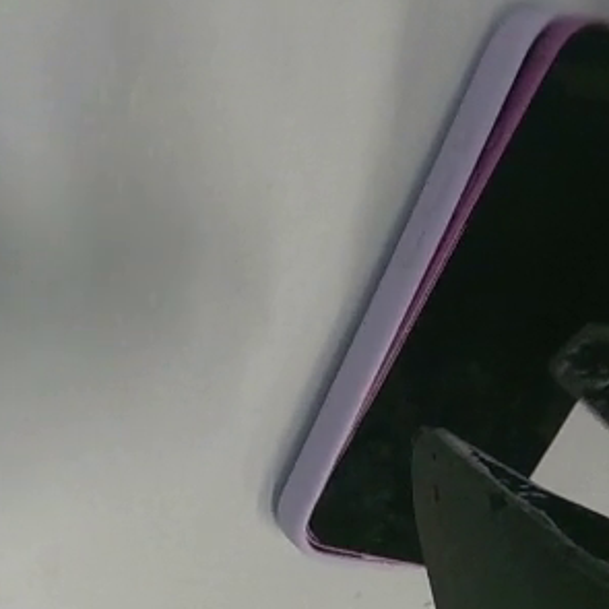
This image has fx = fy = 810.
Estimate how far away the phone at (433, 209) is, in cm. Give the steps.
Actual span ≈ 14.5 cm
Edges: (294, 541), (519, 8)
Span in pixels = √((519 - 294)² + (541 - 8)²) = 579 px
Depth = focal length × actual span / span in pixels = 810 × 14.5 / 579 = 20.3 cm
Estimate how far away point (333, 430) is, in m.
0.211
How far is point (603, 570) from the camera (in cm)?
8.2
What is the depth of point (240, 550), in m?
0.221
